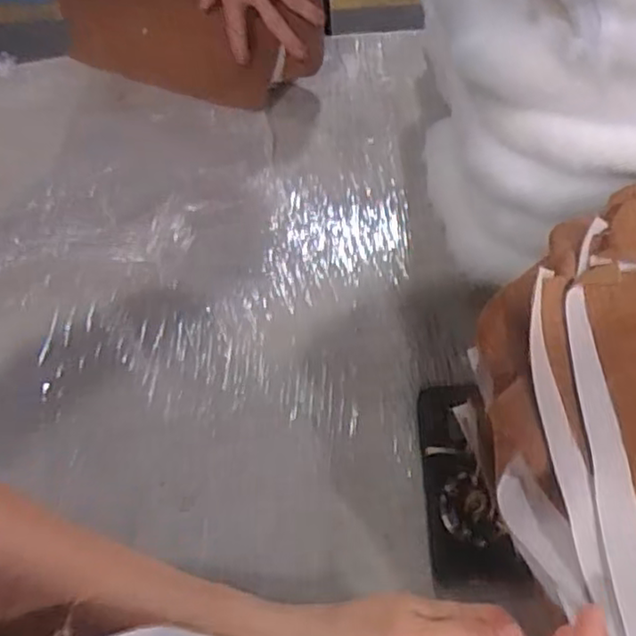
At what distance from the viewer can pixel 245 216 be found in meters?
0.754

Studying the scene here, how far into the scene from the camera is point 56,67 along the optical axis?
0.915 m

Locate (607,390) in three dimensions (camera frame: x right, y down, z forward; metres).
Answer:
(0.205, 0.051, 0.456)

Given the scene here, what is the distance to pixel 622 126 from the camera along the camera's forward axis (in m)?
0.501

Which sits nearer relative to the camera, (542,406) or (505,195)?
(542,406)

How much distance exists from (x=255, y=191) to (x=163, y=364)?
0.229m

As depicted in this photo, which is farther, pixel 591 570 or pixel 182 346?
pixel 182 346

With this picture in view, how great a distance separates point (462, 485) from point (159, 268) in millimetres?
384

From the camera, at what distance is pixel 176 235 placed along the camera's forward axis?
72.8cm

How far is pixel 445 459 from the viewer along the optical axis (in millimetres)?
565

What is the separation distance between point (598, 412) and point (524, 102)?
25.5cm

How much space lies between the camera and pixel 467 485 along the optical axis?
54.8 cm

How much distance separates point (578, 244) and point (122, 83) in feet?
2.209

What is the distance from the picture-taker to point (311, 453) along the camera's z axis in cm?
61.1

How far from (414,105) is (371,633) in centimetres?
69.4

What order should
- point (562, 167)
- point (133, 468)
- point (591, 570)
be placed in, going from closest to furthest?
point (591, 570) → point (562, 167) → point (133, 468)

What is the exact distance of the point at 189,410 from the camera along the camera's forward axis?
64.6 cm

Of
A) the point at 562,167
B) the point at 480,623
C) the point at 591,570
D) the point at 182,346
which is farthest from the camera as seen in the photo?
the point at 182,346

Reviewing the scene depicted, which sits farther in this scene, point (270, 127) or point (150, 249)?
point (270, 127)

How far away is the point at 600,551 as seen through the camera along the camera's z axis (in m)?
0.416

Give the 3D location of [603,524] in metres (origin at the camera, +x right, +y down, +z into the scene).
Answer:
(0.183, 0.131, 0.423)

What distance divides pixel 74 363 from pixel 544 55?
0.510 meters

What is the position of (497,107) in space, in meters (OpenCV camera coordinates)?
(0.152, -0.179, 0.532)
